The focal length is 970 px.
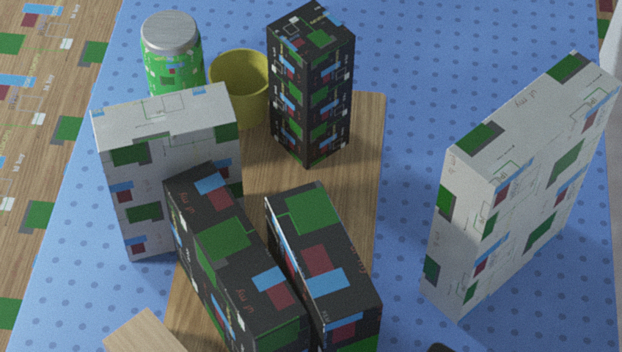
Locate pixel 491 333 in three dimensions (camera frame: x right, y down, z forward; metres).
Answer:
(0.210, 0.183, 1.126)

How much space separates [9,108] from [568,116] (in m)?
1.689

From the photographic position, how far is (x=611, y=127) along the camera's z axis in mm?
1570

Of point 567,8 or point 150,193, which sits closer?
point 150,193

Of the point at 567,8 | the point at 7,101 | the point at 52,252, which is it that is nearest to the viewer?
the point at 52,252

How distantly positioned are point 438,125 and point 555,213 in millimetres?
240

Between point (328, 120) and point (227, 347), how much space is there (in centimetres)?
30.7

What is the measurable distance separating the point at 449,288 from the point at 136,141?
1.257ft

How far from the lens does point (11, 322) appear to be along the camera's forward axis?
199.7cm

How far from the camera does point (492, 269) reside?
3.557 ft

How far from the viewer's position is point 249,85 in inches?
51.80

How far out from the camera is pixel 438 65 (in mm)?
1369

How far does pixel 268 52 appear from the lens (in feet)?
3.810

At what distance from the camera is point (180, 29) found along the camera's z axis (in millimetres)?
1227

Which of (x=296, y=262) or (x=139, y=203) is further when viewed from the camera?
(x=139, y=203)

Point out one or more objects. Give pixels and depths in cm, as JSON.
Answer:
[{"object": "box", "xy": [232, 266], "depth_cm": 98.1}]

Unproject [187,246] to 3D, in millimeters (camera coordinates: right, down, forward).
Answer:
(-136, 77, 1068)

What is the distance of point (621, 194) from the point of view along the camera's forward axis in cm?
146.1
